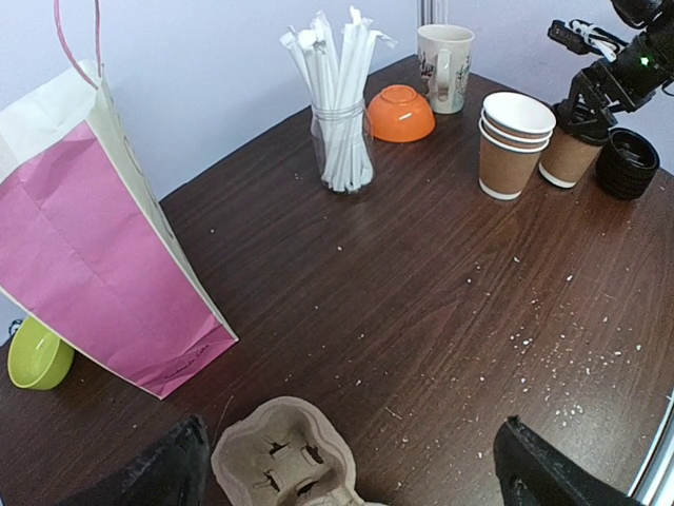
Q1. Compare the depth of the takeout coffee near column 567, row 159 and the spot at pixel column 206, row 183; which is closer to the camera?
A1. The takeout coffee near column 567, row 159.

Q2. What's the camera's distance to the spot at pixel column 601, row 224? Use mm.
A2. 392 mm.

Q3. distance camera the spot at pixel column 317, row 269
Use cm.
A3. 39.8 cm.

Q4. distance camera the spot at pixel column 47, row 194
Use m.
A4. 0.146 m.

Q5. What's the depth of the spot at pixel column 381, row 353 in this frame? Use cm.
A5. 33.3 cm.

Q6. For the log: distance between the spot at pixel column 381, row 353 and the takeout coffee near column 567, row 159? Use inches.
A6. 13.4 in.

